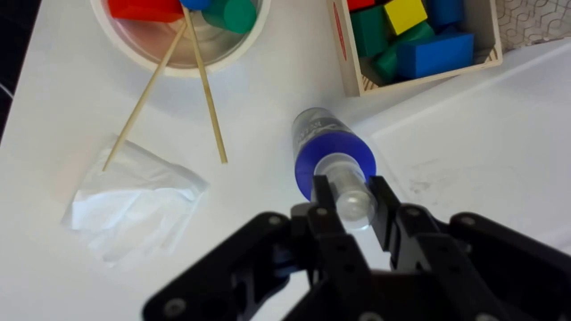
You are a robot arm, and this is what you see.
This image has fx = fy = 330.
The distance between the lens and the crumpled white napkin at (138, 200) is 34 centimeters.
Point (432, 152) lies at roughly 36 centimeters from the camera.
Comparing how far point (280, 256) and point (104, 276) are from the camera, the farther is point (104, 276).
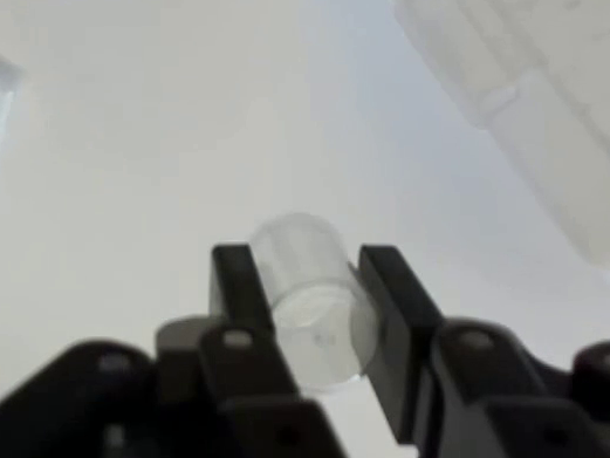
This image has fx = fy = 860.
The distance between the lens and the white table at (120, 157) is 40 centimeters.
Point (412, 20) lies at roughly 34 centimeters from the camera.
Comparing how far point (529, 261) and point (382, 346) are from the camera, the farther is point (529, 261).
